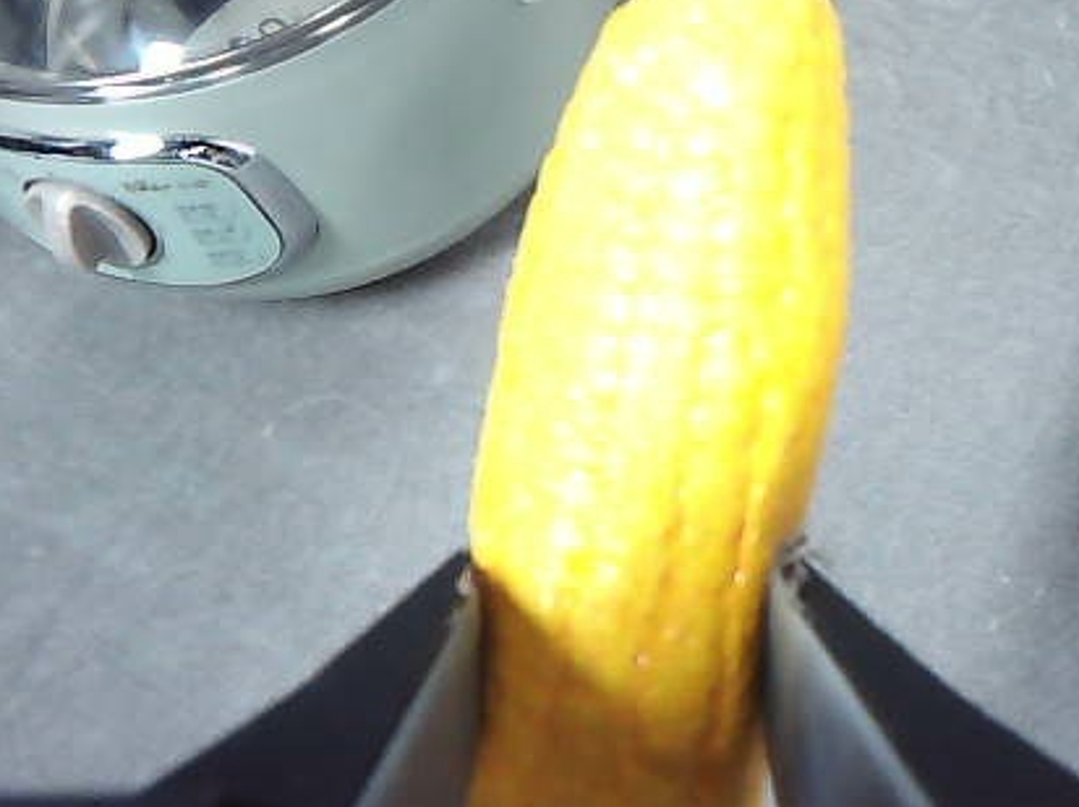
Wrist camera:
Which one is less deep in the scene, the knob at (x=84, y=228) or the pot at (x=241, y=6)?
the knob
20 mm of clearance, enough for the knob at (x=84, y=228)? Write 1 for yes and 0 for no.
0
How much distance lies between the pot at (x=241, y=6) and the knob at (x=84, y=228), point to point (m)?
0.162 m
